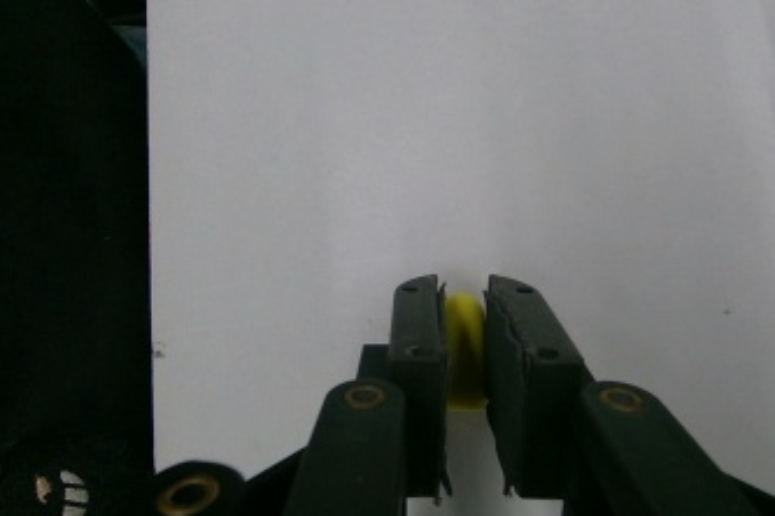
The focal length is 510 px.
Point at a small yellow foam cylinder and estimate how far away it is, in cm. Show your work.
Position in the image: (464, 310)
Opposite edges: (463, 293), (466, 407)
Span in the image = √((466 − 463)² + (407 − 293)²) = 114 px
Actual span ≈ 2.2 cm
Depth = focal length × actual span ÷ span in the image = 510 × 2.2 ÷ 114 = 9.8 cm
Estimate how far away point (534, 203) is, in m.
0.120
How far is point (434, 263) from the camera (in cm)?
11.9
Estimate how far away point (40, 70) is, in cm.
17.1
